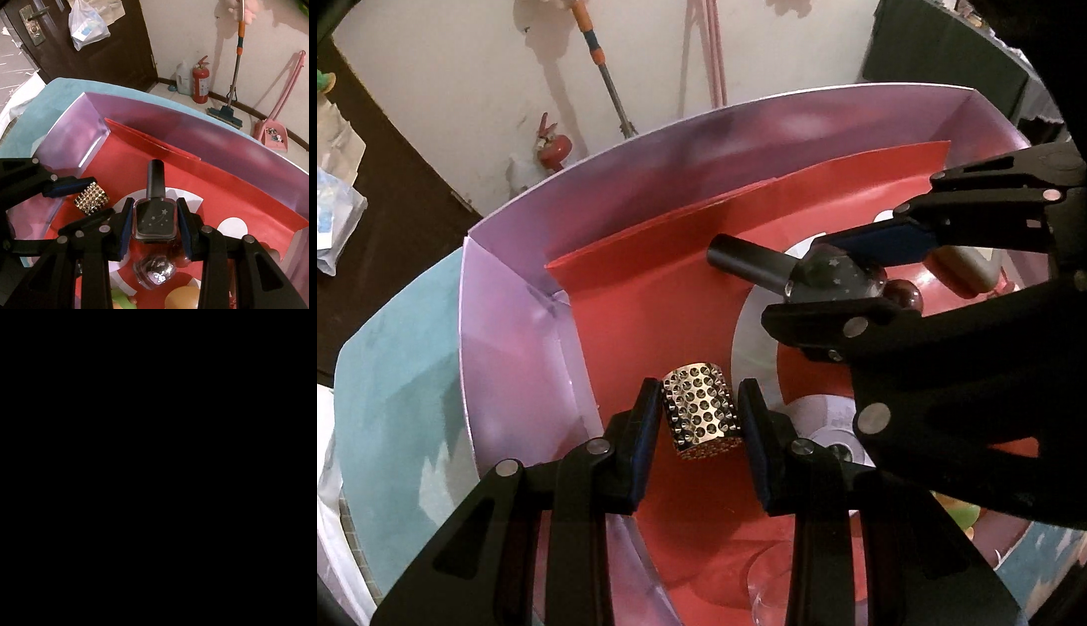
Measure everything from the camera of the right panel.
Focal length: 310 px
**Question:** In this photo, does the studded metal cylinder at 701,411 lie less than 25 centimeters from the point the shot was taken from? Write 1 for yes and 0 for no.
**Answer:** 1

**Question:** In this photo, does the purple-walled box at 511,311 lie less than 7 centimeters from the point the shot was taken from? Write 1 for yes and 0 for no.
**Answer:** 0

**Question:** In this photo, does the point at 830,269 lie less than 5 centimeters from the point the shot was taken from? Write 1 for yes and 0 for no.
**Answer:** 0

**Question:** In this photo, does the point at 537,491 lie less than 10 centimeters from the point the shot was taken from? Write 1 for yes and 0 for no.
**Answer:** 1

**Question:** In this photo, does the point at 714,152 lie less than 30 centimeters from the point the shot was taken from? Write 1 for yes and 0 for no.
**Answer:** 1

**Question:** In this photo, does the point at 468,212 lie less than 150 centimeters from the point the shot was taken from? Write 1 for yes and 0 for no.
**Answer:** 1

